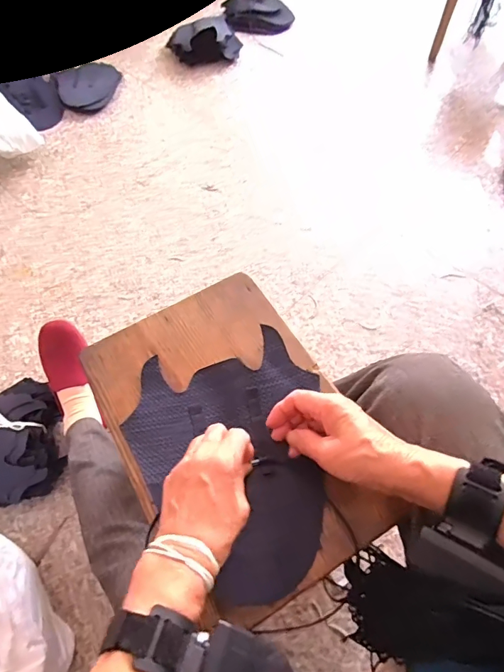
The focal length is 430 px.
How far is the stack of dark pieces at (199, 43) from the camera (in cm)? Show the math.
Endpoints: (165, 46), (239, 39)
Real size: about 25.5 cm
Size in pixels = sqrt((239 - 165)^2 + (46 - 39)^2) = 74 px
Depth = focal length * real size / size in pixels = 430 * 25.5 / 74 = 148.2 cm
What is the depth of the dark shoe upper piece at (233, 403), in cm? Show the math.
Endpoints: (261, 325), (261, 604)
Real size: about 27.9 cm
Size in pixels = 604 - 325 = 279 px
Depth = focal length * real size / size in pixels = 430 * 27.9 / 279 = 43.0 cm
